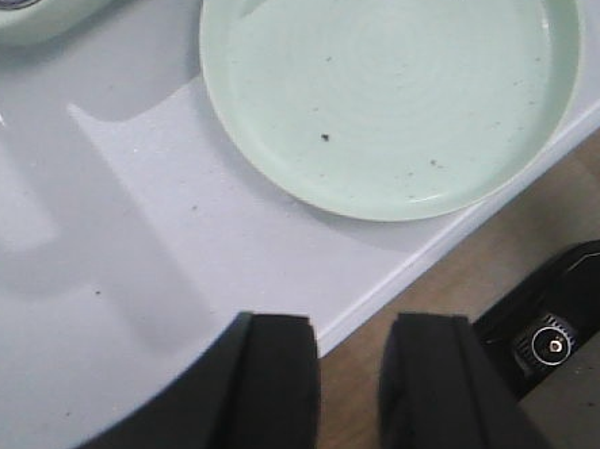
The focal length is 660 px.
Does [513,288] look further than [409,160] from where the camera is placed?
Yes

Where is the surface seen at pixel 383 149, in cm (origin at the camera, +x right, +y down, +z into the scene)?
(4.2, -3.7, 32.8)

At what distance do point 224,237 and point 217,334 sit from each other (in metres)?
0.048

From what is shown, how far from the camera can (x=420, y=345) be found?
0.333ft

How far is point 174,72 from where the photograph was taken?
353mm

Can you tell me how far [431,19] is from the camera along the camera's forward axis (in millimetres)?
333

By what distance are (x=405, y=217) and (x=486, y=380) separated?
220 mm

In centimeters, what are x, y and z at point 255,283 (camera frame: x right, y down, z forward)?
(-2.2, 2.9, 33.4)

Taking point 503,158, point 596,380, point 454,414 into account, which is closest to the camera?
point 454,414

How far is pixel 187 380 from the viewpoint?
0.091m

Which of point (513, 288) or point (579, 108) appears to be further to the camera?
point (513, 288)

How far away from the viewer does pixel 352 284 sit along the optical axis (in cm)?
32.9

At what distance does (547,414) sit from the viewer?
2.549ft

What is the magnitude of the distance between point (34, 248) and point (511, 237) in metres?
0.871

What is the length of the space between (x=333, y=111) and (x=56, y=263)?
159mm

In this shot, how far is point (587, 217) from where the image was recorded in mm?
1062

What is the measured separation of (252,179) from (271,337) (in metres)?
0.238

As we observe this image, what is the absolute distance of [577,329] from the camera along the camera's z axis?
895 mm

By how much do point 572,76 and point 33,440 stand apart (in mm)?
311

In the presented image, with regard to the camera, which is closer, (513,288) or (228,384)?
(228,384)

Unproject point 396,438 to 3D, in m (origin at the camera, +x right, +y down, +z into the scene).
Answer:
(0.013, 0.029, 0.091)

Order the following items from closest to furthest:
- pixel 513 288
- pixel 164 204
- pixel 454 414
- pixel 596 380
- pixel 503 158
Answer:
pixel 454 414 → pixel 503 158 → pixel 164 204 → pixel 596 380 → pixel 513 288

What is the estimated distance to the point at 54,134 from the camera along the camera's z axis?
35.6cm
